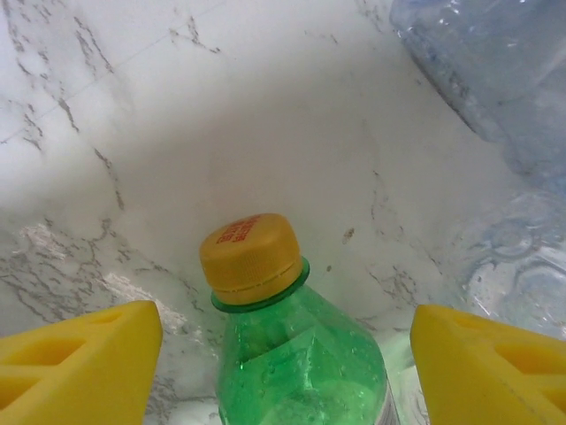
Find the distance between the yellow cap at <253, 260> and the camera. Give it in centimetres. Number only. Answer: 9.5
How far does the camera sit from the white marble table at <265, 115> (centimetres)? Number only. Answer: 11.5
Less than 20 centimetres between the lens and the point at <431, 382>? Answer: Yes.
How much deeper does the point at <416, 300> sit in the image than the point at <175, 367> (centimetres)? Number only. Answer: 3.6
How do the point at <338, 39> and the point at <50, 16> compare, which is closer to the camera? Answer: point at <50, 16>
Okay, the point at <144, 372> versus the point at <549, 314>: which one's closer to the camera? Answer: point at <144, 372>
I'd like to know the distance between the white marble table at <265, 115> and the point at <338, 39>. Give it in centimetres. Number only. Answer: 3.5
